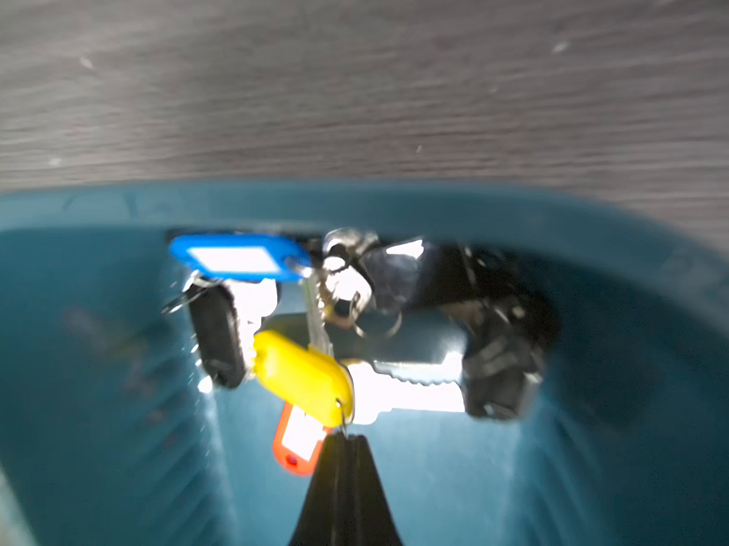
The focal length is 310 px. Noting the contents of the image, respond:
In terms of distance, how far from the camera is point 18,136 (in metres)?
0.129

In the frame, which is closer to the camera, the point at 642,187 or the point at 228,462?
the point at 642,187

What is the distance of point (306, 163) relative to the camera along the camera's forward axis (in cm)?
10.3

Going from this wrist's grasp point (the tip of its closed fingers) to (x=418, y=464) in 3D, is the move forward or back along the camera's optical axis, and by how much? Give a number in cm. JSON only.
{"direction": "forward", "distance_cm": 3.4}

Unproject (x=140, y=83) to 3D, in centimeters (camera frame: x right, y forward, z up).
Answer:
(-8.1, 10.8, 6.4)

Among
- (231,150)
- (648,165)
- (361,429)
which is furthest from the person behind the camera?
(361,429)

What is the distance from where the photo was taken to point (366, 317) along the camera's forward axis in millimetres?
107

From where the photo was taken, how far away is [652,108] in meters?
0.078

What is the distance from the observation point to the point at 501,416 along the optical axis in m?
0.101

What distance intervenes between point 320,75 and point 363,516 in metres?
0.110

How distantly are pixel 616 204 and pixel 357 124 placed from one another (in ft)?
0.249

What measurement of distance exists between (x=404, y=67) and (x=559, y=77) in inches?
1.58

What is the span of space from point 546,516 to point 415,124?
137 mm

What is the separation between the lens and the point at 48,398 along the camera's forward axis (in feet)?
0.259

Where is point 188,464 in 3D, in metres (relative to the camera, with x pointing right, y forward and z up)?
(-0.071, 0.121, -0.072)

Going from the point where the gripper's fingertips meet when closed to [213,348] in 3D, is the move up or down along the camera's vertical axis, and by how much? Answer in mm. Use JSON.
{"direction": "up", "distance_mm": 24}

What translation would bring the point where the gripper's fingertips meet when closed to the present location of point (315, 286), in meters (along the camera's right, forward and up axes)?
(-0.013, 0.002, 0.047)

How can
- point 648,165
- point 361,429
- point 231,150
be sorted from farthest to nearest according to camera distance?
point 361,429, point 231,150, point 648,165

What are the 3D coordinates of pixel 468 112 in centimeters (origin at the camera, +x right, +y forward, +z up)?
(2.9, 8.7, 4.2)

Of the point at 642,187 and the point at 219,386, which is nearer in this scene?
the point at 642,187

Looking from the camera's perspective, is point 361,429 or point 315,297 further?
point 361,429

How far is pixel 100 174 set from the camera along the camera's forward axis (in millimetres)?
125

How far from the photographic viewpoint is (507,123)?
8.5 cm

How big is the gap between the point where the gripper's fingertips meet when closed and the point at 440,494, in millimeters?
62

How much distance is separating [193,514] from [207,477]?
0.043 ft

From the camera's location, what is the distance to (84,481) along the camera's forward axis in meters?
0.088

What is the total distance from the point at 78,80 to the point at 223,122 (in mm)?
64
